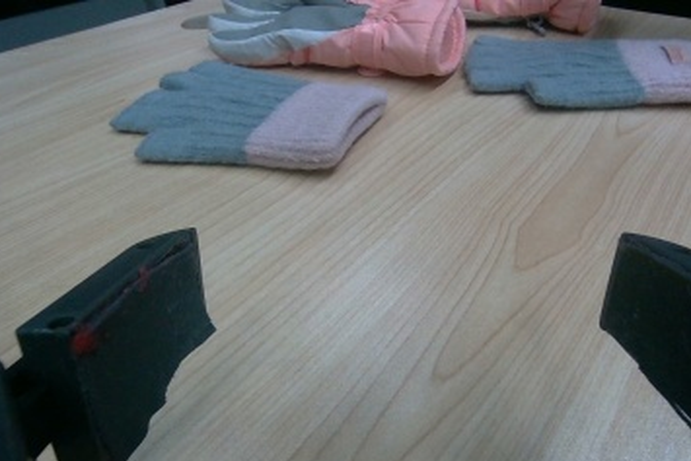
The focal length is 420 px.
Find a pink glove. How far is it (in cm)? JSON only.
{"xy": [400, 35], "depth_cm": 27.2}
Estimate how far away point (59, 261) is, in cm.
17.8
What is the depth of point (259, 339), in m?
0.146
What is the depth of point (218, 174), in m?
0.222
